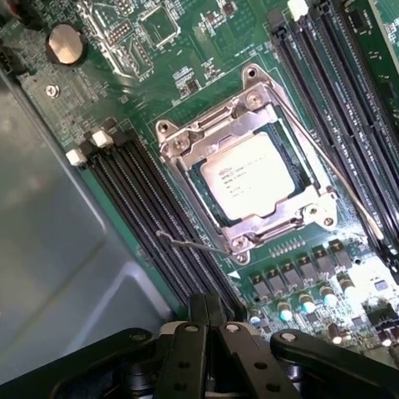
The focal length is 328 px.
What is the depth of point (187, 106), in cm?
18.3
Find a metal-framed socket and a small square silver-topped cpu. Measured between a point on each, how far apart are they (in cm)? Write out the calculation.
Metal-framed socket: at (189, 134), depth ~ 18.3 cm
Small square silver-topped cpu: at (251, 176), depth ~ 18.2 cm
Offset in the image plane ~ 4.2 cm
Depth offset = 18.3 - 18.2 = 0.1 cm
Distance = sqrt(offset in the image plane**2 + depth offset**2) = sqrt(4.2**2 + 0.1**2) = 4.2 cm
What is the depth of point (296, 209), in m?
0.186
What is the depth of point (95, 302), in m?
0.174
